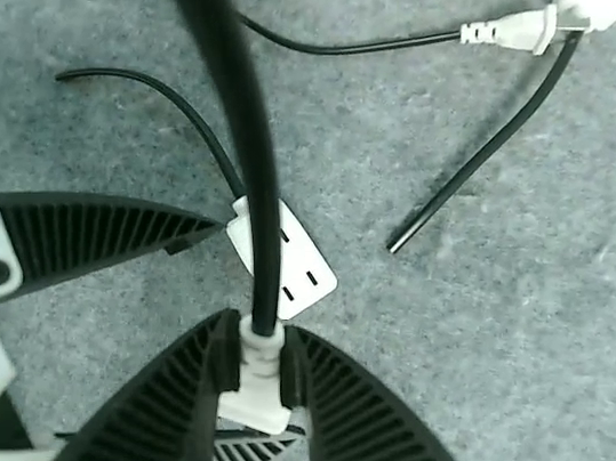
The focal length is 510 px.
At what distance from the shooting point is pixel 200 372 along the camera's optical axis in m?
0.10

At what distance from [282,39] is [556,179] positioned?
5.58 inches

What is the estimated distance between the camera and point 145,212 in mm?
135

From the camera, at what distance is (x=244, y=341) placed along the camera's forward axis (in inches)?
4.59

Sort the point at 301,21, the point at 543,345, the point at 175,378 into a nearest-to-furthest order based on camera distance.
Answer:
the point at 175,378
the point at 543,345
the point at 301,21

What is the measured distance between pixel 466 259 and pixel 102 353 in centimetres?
17.1

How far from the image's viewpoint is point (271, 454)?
14.2cm

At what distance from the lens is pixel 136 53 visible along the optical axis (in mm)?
253

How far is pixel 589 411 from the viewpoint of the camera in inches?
8.64

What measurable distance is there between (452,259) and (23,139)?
211 millimetres

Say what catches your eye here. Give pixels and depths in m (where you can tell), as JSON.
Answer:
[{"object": "outlet socket", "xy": [287, 261]}, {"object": "white plug", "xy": [508, 31], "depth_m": 0.233}]

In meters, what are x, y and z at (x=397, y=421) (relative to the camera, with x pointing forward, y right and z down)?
(0.089, 0.015, 0.033)

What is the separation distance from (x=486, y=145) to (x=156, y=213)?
0.15m

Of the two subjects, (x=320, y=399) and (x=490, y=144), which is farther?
(x=490, y=144)

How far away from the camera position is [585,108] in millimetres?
238

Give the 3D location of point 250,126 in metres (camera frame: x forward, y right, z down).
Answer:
(0.084, -0.009, -0.017)

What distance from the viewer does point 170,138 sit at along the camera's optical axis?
243 millimetres

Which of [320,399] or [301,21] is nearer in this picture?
[320,399]
